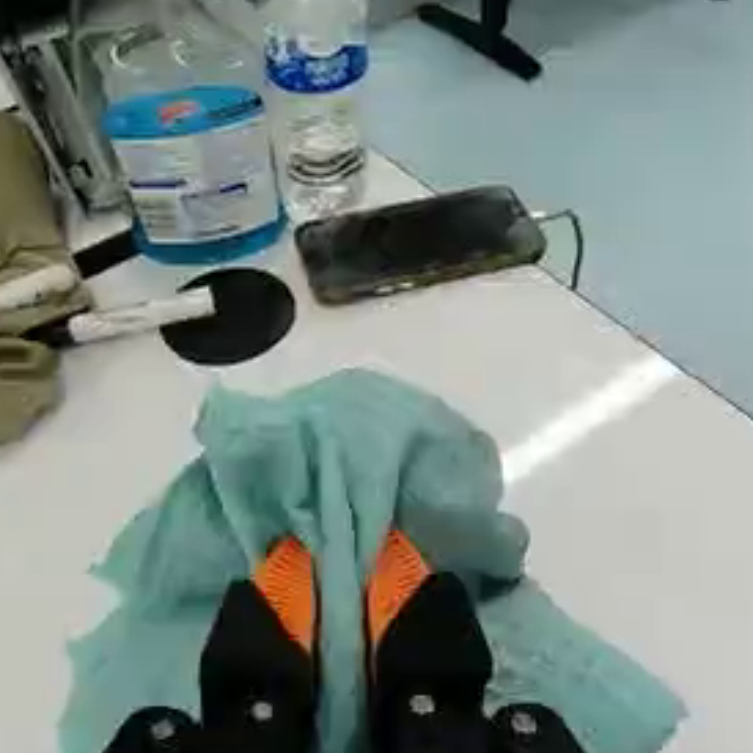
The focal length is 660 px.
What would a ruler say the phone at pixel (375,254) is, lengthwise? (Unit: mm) I'd say 159 millimeters.
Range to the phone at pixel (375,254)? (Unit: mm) 443 millimeters or so.
